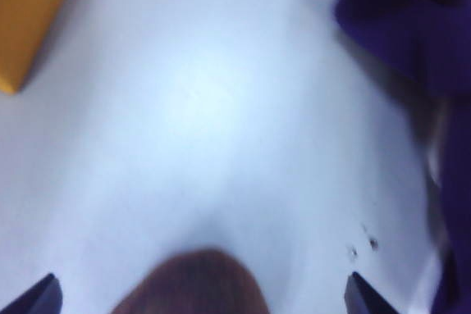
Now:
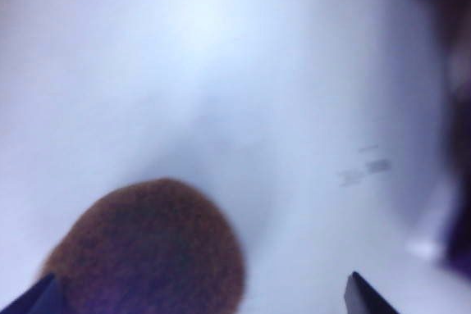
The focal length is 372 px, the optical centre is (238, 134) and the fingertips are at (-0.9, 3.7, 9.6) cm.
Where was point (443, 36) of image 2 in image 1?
[419, 133]
